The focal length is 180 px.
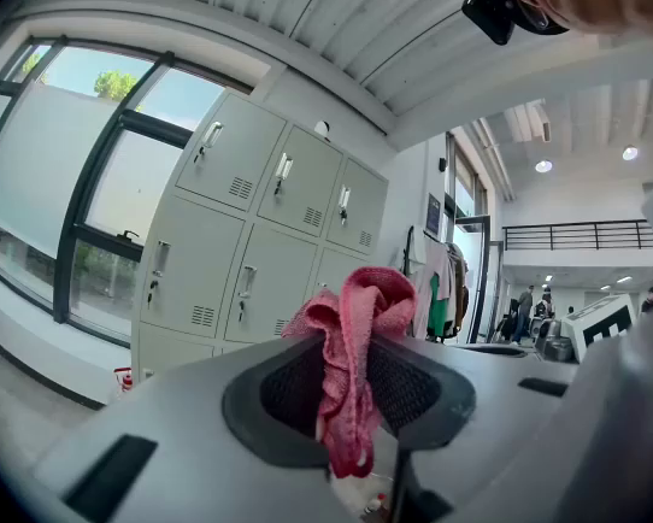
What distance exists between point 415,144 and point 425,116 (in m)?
0.324

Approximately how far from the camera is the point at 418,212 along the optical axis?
6.016 ft

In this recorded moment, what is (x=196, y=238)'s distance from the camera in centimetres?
53.0

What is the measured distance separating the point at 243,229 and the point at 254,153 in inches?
11.35

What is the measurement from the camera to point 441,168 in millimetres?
2089

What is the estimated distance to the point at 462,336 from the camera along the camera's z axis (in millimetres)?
2360

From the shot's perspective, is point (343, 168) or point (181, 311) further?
point (343, 168)

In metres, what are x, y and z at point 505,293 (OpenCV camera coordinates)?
(4.532, 0.942, 3.436)

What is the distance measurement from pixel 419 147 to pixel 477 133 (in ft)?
10.019

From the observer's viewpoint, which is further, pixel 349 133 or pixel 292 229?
pixel 349 133

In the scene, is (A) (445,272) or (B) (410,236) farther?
(B) (410,236)

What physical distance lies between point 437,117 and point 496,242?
3.850 m

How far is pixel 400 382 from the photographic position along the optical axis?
6.8 centimetres

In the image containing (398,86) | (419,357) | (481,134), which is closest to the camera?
(419,357)

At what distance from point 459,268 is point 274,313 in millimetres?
1668

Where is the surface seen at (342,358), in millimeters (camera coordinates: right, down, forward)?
(8, 51, 91)

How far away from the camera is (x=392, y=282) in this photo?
0.109 metres

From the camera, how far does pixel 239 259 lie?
60.3 centimetres

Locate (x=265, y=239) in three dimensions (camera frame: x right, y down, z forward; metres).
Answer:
(-0.221, -0.078, 0.643)

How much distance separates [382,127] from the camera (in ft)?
4.721

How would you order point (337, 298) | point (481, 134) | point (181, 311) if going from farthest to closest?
1. point (481, 134)
2. point (181, 311)
3. point (337, 298)

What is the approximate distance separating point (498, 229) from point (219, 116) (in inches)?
261.93

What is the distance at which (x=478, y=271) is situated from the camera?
2.404 m
